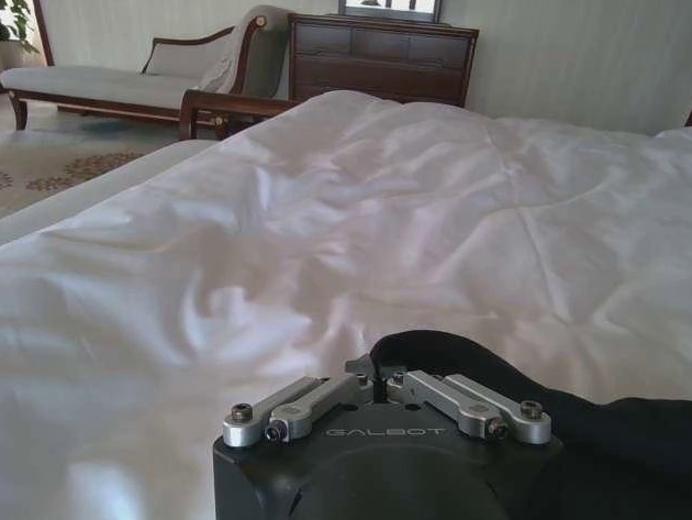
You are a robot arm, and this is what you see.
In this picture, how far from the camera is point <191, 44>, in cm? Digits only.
308.1

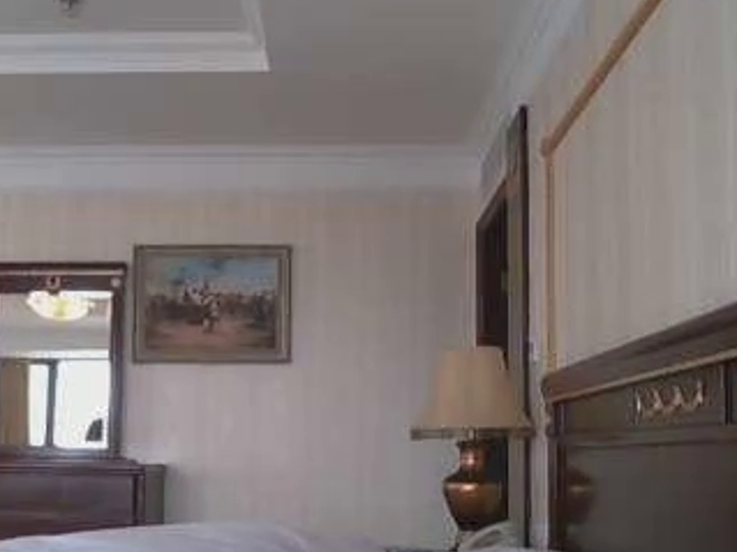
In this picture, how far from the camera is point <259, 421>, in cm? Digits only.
430.3

